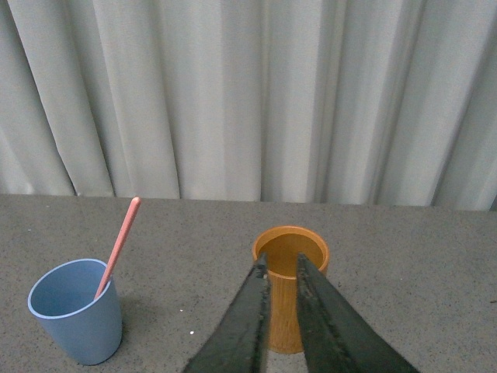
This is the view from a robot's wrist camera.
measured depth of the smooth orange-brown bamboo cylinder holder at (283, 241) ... 14 in
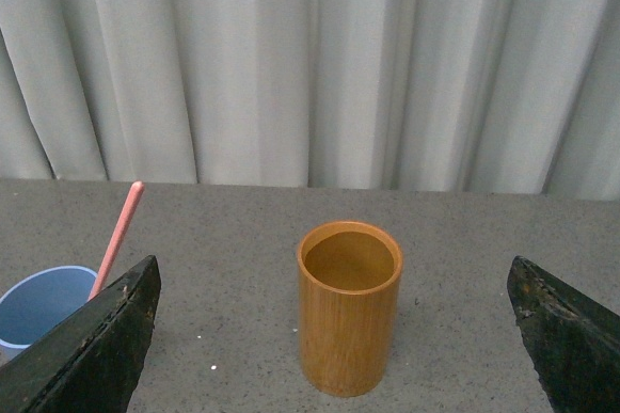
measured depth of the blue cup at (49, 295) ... 14 in
